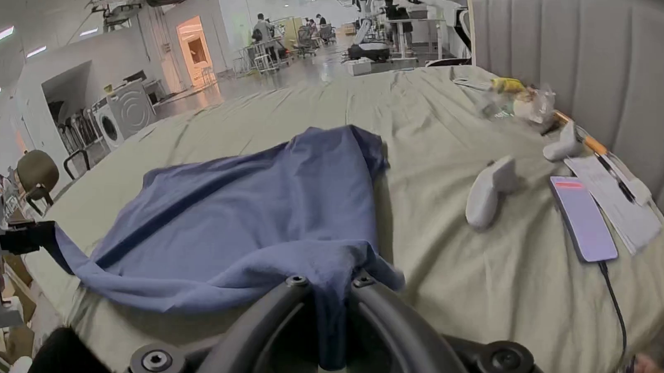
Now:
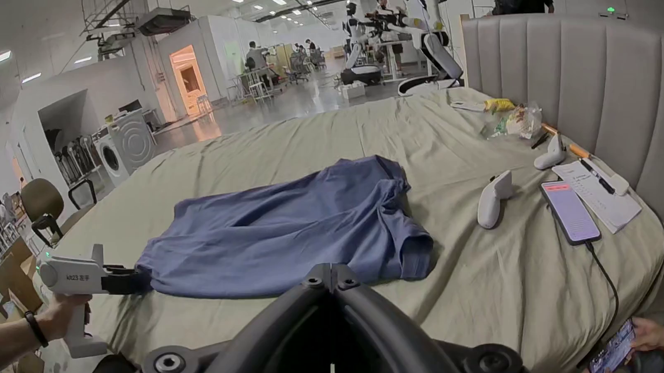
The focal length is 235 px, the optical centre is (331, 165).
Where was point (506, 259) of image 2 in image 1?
[497, 274]
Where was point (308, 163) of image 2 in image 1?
[284, 134]
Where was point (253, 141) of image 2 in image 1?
[238, 110]
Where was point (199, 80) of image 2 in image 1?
[206, 52]
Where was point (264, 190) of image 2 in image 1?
[230, 160]
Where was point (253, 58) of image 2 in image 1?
[260, 30]
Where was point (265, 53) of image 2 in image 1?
[273, 25]
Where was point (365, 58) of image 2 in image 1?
[375, 35]
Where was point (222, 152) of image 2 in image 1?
[206, 121]
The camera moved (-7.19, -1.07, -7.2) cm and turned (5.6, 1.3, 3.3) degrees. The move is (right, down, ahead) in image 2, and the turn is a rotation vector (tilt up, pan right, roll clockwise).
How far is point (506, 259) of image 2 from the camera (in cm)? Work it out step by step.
Same point in image 1: (497, 274)
Lens distortion: too large to triangulate
Depth by eye ≈ 25.8 cm
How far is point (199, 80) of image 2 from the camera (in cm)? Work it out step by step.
Same point in image 1: (206, 52)
Lens distortion: too large to triangulate
Depth by eye ≈ 644.6 cm
